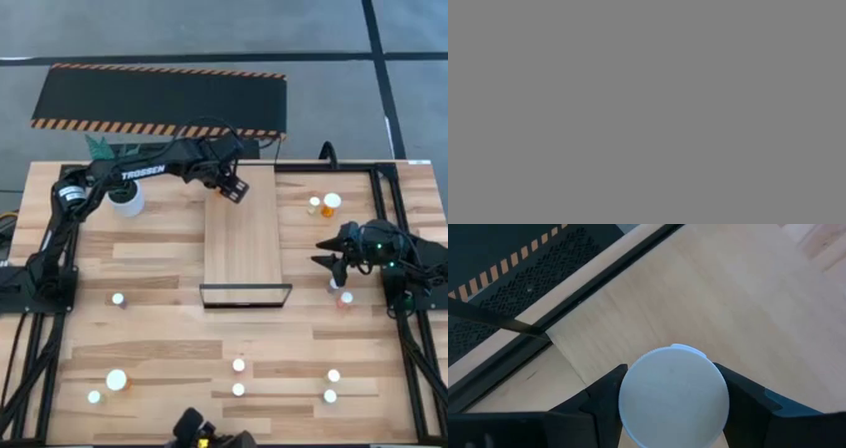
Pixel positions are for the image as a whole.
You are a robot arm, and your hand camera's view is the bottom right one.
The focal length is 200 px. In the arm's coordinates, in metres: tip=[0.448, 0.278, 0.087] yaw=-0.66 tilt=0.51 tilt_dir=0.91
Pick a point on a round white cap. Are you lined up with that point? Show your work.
Round white cap: at (673, 396)
Going straight down, the gripper lands at: (667, 373)
Offset right in the image ≈ 0.000 m
Offset up in the image ≈ -0.009 m
Image right, in the arm's axes = (cos(yaw), sin(yaw)) = (cos(-0.66), sin(-0.66)) = (0.790, -0.613)
Image up, in the arm's axes = (-sin(yaw), cos(yaw)) = (0.613, 0.790)
Move = offset right × image right + offset up × image up = 0.000 × (0.790, -0.613) + (-0.009) × (0.613, 0.790) = (-0.006, -0.007) m
Goal = tip + move = (0.448, 0.278) + (-0.006, -0.007) = (0.442, 0.271) m
Distance to move = √((-0.006)² + (-0.007)²) = 0.009 m
Lined up (within 0.02 m)? 0.009 < 0.02, so yes
